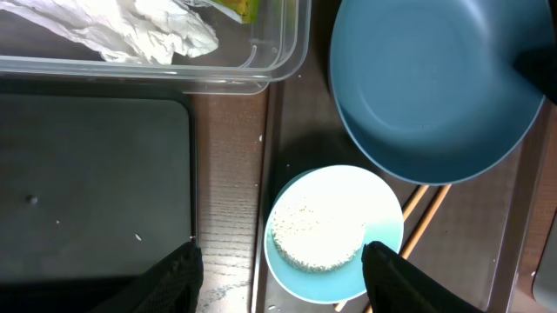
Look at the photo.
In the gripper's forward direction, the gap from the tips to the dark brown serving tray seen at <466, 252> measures 16.7 cm.
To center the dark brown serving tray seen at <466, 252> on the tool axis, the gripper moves 21.1 cm right and 16.5 cm down.
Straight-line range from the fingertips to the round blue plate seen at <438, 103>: 25.7 cm.
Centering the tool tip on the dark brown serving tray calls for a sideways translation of 21.1 cm right.
